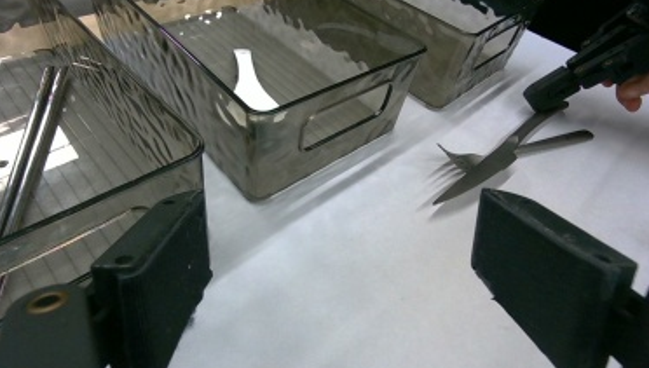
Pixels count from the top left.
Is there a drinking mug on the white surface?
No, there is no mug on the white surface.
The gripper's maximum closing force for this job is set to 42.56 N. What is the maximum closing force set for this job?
The maximum closing force is set to 42.56 N.
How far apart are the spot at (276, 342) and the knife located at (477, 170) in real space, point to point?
200 mm
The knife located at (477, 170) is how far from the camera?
299 mm
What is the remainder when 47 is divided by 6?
The remainder is 5.
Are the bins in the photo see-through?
Yes, they are.
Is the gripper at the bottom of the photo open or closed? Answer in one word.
Open
